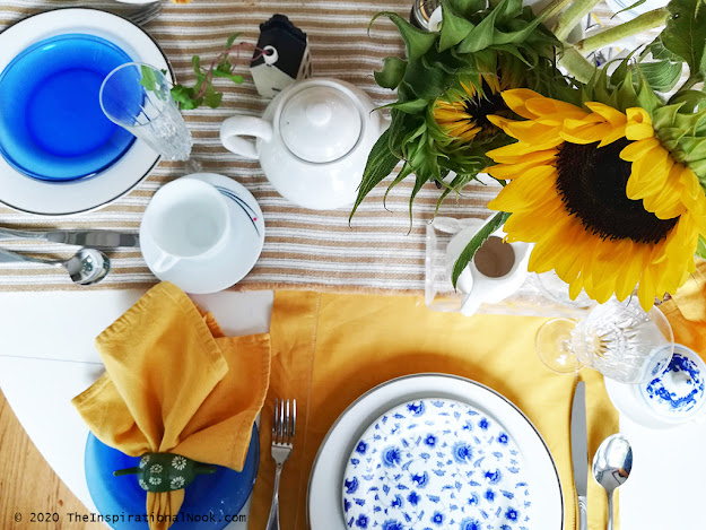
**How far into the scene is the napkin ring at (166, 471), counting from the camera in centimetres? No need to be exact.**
Around 75 cm

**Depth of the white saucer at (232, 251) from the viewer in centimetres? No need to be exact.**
Around 81 cm

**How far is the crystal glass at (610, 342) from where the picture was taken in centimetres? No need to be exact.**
Around 82 cm

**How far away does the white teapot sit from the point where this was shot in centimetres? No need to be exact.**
Around 69 cm

